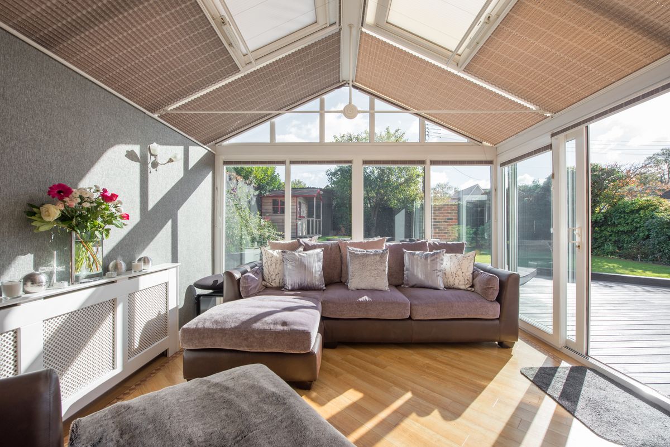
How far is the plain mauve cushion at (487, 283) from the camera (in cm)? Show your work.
Edges: (475, 265), (495, 300)
True size: about 39.6 cm
Size in pixels = sqrt((495 - 475)^2 + (300 - 265)^2) = 40 px
Focal length: about 300 px
Distance = focal length * true size / size in pixels = 300 * 39.6 / 40 = 297.0 cm
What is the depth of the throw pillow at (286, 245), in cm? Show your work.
Edges: (267, 245), (301, 245)
True size: about 39.5 cm
Size in pixels = 301 - 267 = 34 px
Distance = focal length * true size / size in pixels = 300 * 39.5 / 34 = 348.5 cm
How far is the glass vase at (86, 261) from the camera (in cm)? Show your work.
Edges: (75, 233), (75, 283)
True size: about 33.0 cm
Size in pixels = 283 - 233 = 50 px
Distance = focal length * true size / size in pixels = 300 * 33.0 / 50 = 198.0 cm
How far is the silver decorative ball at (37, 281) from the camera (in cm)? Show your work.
Edges: (22, 282), (48, 282)
True size: about 14.2 cm
Size in pixels = 48 - 22 = 26 px
Distance = focal length * true size / size in pixels = 300 * 14.2 / 26 = 163.8 cm
